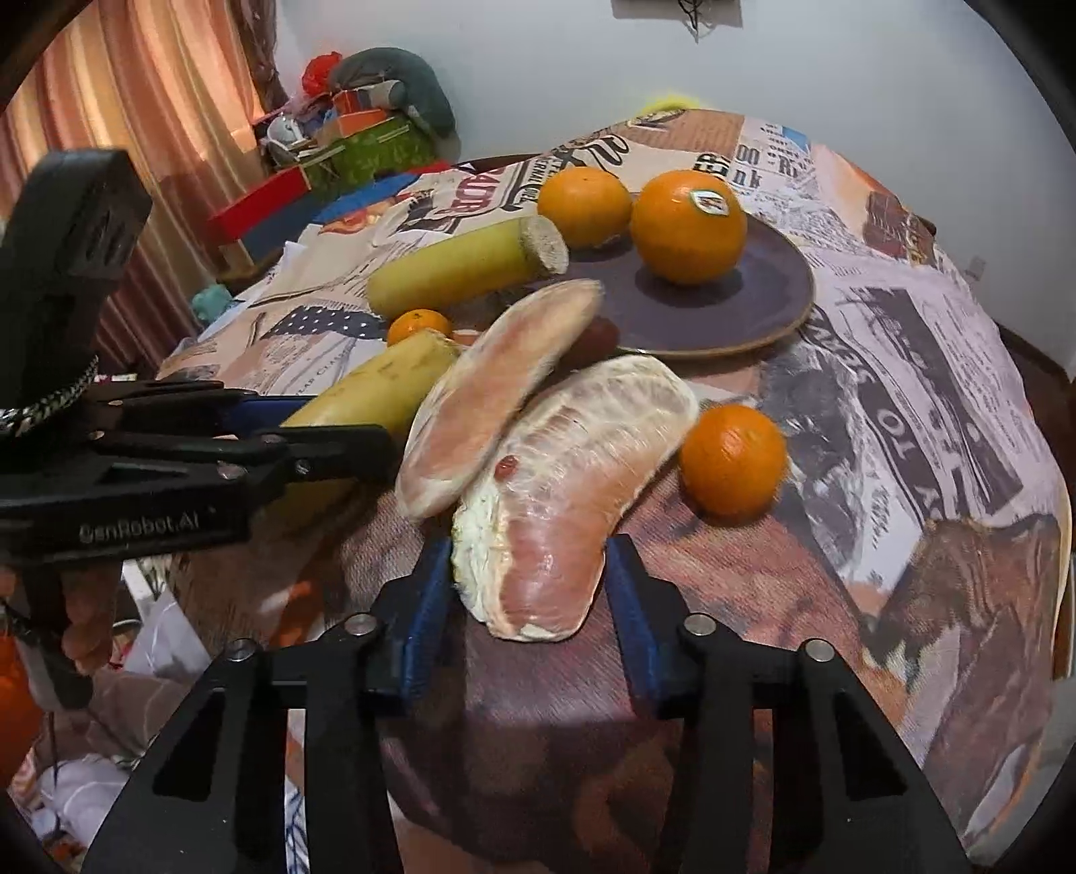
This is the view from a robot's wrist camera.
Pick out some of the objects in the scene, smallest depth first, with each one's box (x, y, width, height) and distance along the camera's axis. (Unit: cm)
1. large orange fruit: [680, 405, 107, 114]; 11.5 cm
2. large orange fruit: [630, 170, 117, 116]; 17.5 cm
3. yellow banana: [366, 216, 202, 103]; 18.0 cm
4. dark round plate: [558, 216, 257, 143]; 18.9 cm
5. large orange fruit: [387, 309, 66, 37]; 19.2 cm
6. large orange fruit: [537, 167, 95, 82]; 22.3 cm
7. red box: [209, 166, 102, 79]; 82.0 cm
8. red box: [315, 109, 73, 38]; 104.9 cm

